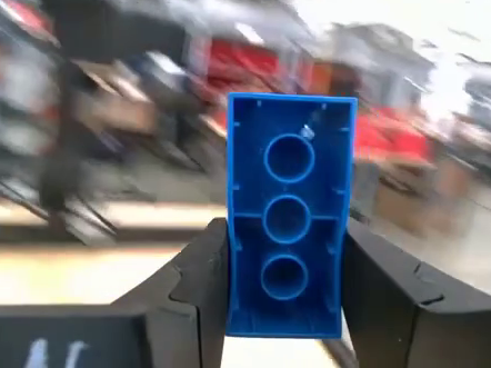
the blue block near (291, 130) grasp width	3.0 centimetres
the blue block near (291, 130) size along longest axis	6.2 centimetres
